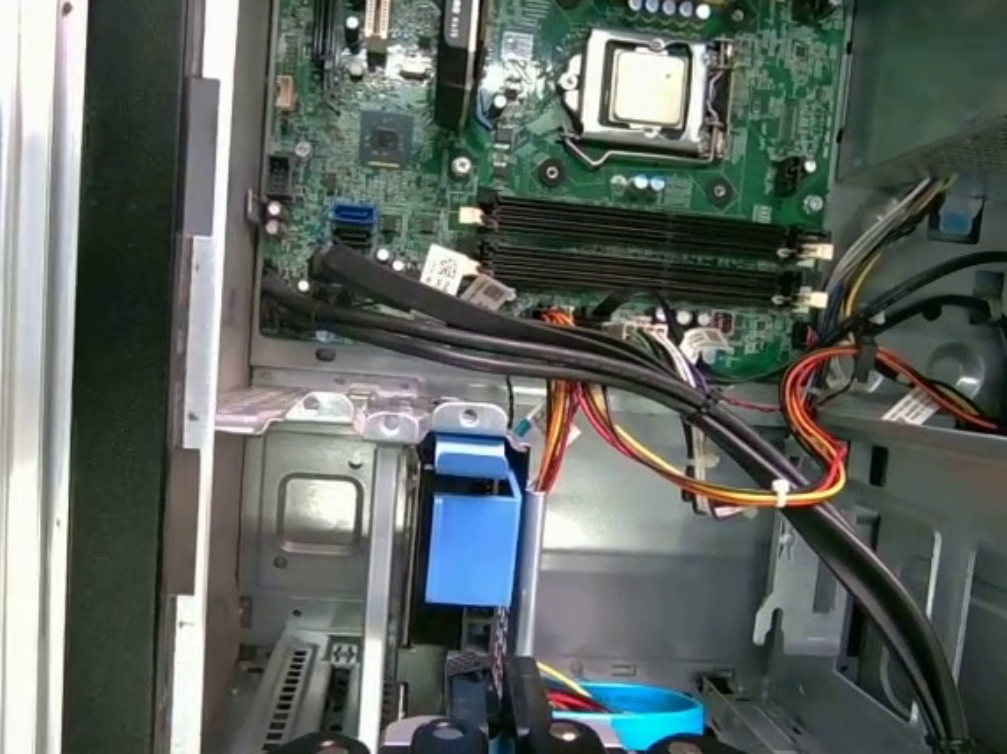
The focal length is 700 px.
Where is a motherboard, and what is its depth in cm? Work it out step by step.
Location: (612, 139)
Opposite edges: (268, 143), (828, 179)
Span in pixels = √((828 − 268)² + (179 − 143)²) = 561 px
True span ≈ 24.5 cm
Depth = focal length × true span / span in pixels = 700 × 24.5 / 561 = 30.6 cm
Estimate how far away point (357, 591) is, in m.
0.32
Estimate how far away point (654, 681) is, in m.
0.34
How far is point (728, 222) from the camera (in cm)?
30.1
